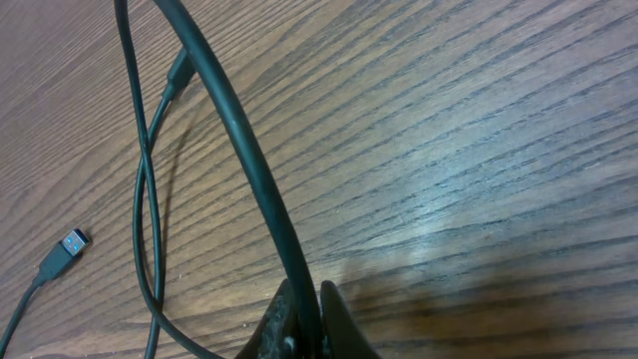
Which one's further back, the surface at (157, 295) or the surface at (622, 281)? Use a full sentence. Between the surface at (157, 295) and the surface at (622, 281), the more distant from the lens is the surface at (157, 295).
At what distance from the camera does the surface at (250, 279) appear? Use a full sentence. The range from the camera to the surface at (250, 279) is 152 millimetres.
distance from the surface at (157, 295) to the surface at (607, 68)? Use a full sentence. Measured point to point, the surface at (157, 295) and the surface at (607, 68) are 219 millimetres apart.
